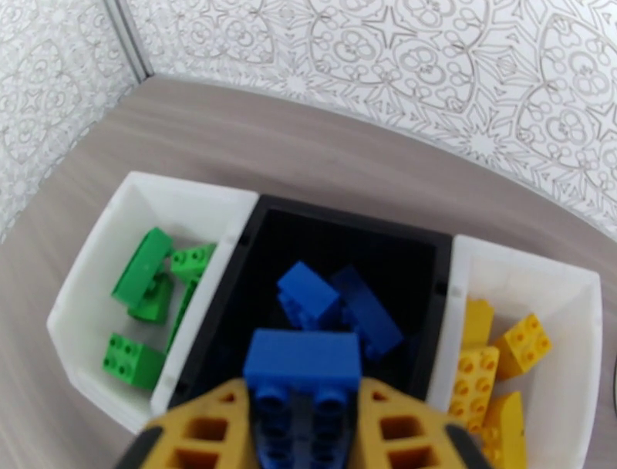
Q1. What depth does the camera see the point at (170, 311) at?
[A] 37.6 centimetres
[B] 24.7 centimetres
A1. B

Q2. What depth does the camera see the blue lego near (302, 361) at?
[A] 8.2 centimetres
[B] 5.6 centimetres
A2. A

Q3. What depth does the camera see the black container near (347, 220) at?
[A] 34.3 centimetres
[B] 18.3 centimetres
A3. B

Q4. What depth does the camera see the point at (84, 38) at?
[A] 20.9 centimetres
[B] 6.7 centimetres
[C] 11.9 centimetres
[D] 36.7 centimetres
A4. D

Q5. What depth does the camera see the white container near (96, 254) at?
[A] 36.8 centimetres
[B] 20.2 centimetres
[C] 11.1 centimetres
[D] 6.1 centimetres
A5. B

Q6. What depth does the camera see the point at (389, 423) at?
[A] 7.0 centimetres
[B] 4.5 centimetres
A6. A

